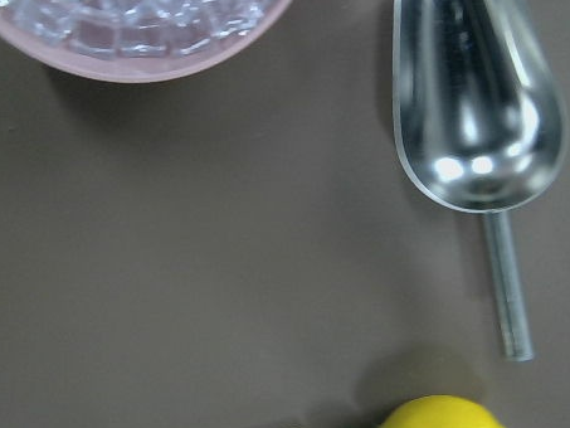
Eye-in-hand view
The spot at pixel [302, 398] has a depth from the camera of 439 millimetres.
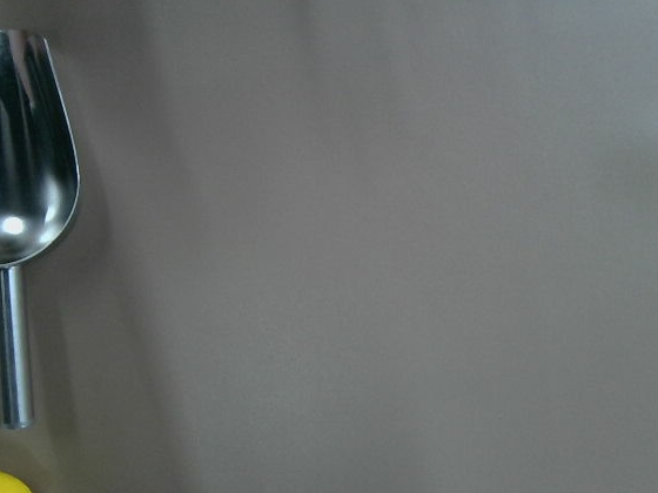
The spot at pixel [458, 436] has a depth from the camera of 409 millimetres.
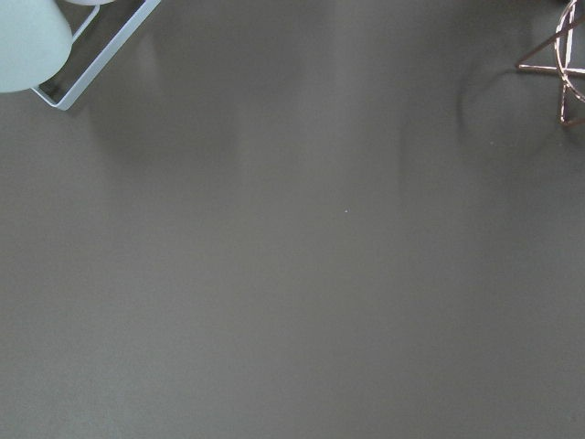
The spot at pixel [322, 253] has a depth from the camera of 358 millimetres.
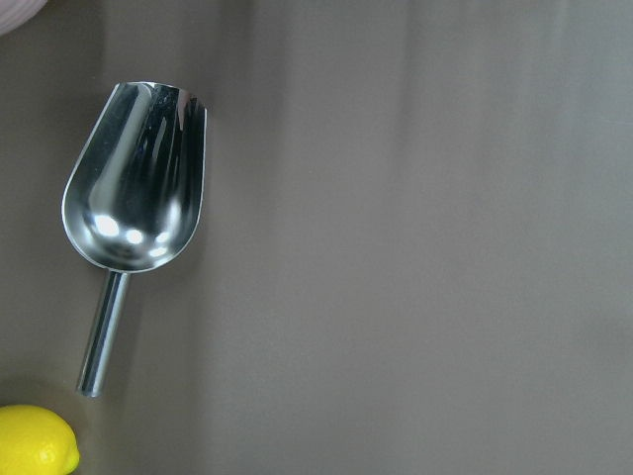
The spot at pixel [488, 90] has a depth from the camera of 380 millimetres.
